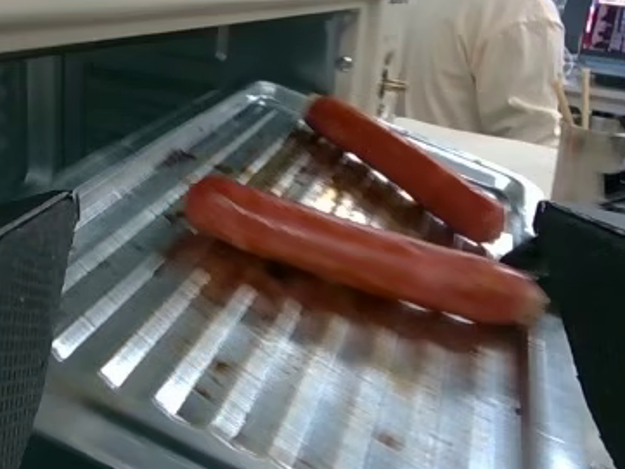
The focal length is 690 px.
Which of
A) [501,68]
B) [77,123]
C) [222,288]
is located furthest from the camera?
[501,68]

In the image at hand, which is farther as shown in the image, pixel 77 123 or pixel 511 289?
pixel 77 123

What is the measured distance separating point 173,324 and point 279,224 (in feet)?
0.152

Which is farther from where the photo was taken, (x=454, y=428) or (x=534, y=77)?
(x=534, y=77)

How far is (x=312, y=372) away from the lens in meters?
0.176

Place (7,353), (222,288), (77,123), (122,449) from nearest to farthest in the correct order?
(7,353), (122,449), (222,288), (77,123)

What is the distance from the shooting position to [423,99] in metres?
1.052

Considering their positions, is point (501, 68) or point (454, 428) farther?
point (501, 68)

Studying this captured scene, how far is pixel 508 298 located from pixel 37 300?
147 millimetres

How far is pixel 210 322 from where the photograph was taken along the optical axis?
183 millimetres

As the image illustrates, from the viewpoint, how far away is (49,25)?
0.139 meters

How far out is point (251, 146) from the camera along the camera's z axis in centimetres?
29.1

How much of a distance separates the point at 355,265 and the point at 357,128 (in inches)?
4.35

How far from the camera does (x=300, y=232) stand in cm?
20.5

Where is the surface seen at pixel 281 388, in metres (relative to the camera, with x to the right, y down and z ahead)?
(-0.008, 0.037, 0.168)

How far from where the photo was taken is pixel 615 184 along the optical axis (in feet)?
0.851

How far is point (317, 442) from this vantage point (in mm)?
155

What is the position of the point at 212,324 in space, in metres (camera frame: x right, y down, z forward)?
(-0.027, 0.024, 0.183)

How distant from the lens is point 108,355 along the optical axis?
161 millimetres

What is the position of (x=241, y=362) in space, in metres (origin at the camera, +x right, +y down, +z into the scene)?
(-0.018, 0.032, 0.173)

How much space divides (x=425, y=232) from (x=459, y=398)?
10.2cm

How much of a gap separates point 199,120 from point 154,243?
0.102 metres

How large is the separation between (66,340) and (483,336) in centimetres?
11.7
